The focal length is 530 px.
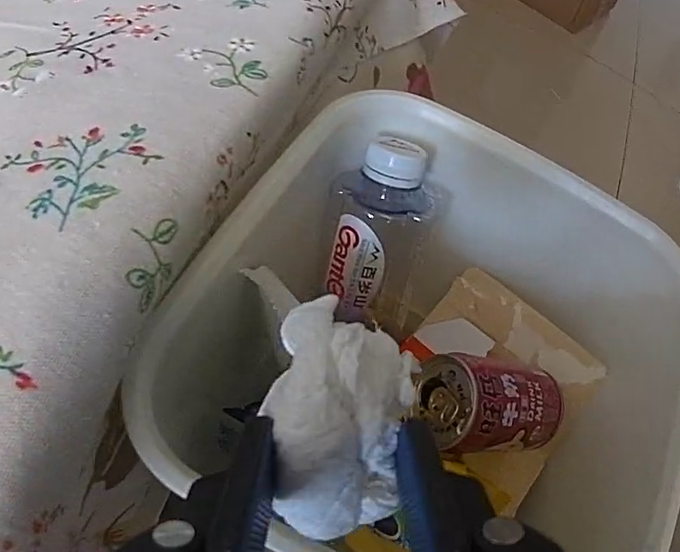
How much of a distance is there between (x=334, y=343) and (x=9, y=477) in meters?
0.088

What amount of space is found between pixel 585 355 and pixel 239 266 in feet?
0.717

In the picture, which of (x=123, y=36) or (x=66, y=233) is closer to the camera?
(x=66, y=233)

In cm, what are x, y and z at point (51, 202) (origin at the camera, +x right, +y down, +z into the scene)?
(-8.9, -2.4, 14.5)

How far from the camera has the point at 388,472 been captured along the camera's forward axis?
0.349ft

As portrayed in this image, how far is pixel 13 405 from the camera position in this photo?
0.111 m

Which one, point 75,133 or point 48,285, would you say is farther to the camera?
point 75,133

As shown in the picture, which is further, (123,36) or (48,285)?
(123,36)

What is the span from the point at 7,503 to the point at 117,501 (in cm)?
9.1

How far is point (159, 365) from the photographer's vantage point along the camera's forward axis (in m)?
0.169

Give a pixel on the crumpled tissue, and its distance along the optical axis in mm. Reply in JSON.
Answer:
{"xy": [338, 402], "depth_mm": 104}

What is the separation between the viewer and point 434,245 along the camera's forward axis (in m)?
0.321

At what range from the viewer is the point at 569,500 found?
24.9 cm

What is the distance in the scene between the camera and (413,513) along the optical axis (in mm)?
86

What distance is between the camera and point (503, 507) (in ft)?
0.900

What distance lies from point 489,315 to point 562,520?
13.4cm

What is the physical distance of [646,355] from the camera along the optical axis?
248 millimetres

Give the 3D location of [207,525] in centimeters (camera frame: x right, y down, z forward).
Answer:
(-2.2, 4.1, 7.8)
